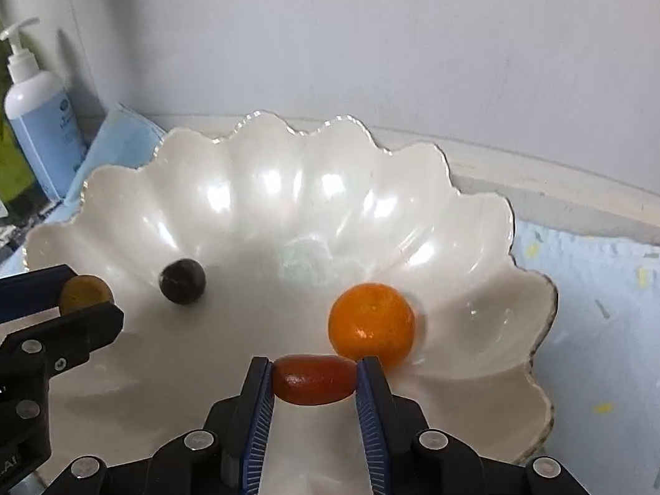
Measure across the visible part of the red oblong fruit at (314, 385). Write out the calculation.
Actual span ≈ 1.6 cm
Opposite edges: (314, 354), (314, 406)
Apparent span = 406 - 354 = 52 px
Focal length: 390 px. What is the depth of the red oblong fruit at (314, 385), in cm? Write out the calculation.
Distance from the camera = focal length * actual span / apparent span = 390 * 1.6 / 52 = 12.0 cm
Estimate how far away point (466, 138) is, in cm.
25.0
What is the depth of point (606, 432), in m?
0.16
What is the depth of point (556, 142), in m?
0.23
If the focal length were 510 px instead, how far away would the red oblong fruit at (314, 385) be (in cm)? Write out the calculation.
Distance from the camera = focal length * actual span / apparent span = 510 * 1.6 / 52 = 15.7 cm
